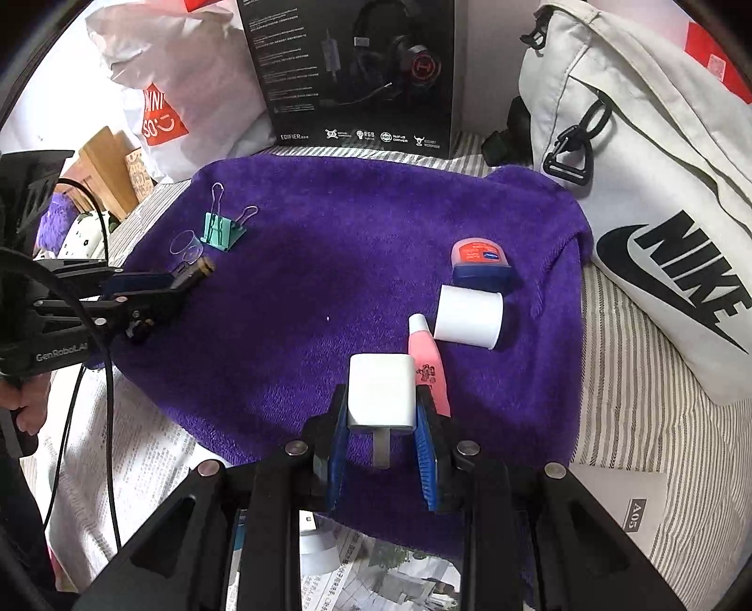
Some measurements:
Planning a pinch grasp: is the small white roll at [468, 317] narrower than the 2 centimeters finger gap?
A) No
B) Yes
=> A) No
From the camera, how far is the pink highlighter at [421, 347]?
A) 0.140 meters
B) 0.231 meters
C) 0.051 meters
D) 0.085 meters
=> A) 0.140 meters
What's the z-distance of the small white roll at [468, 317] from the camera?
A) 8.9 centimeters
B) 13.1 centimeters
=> B) 13.1 centimeters
